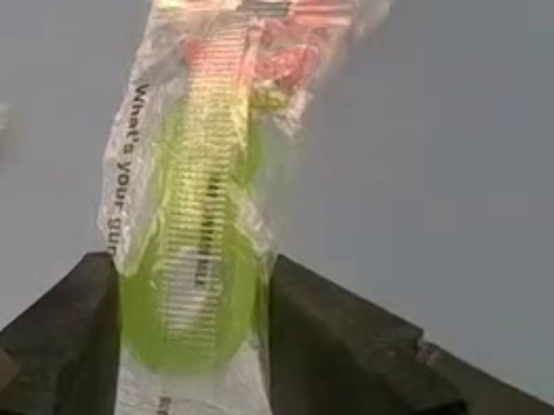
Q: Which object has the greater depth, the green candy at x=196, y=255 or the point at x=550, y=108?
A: the point at x=550, y=108
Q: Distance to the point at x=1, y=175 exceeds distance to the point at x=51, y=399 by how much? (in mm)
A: approx. 215 mm
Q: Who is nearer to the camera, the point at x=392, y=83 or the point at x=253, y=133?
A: the point at x=253, y=133
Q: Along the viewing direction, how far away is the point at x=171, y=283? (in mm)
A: approx. 102 mm
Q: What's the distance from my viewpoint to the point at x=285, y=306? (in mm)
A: approx. 93 mm
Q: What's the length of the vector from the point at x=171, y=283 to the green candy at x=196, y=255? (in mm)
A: approx. 6 mm
